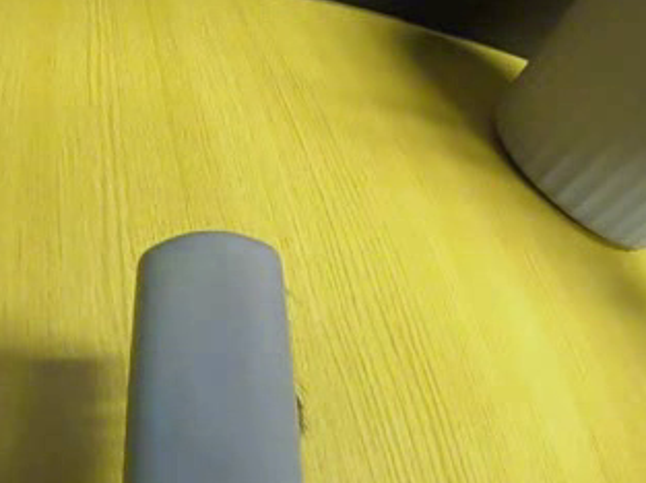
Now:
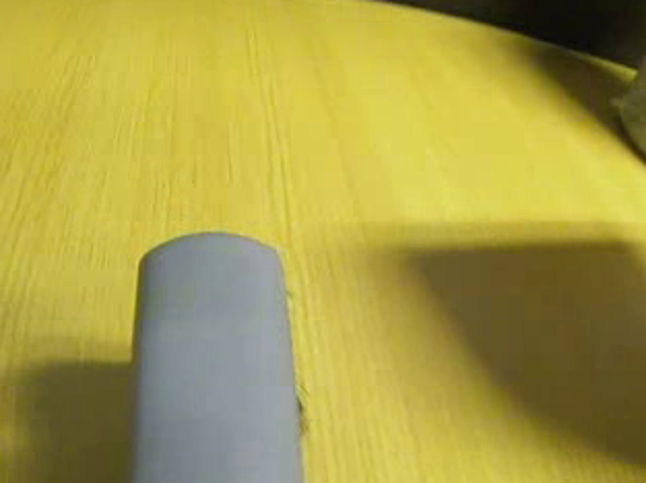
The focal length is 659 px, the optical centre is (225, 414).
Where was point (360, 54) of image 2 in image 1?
[212, 56]
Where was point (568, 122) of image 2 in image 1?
[431, 116]
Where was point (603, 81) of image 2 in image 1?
[483, 72]
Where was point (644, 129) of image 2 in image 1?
[521, 128]
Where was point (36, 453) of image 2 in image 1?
out of view
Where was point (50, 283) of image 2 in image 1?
out of view
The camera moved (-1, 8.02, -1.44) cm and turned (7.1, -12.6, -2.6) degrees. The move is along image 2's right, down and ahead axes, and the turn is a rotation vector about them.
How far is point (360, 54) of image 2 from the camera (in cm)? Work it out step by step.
Same point in image 1: (212, 56)
Lens distortion: too large to triangulate
Depth by eye ≈ 39.5 cm
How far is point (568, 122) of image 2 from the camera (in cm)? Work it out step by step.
Same point in image 1: (431, 116)
Lens distortion: too large to triangulate
Depth by eye ≈ 38.9 cm
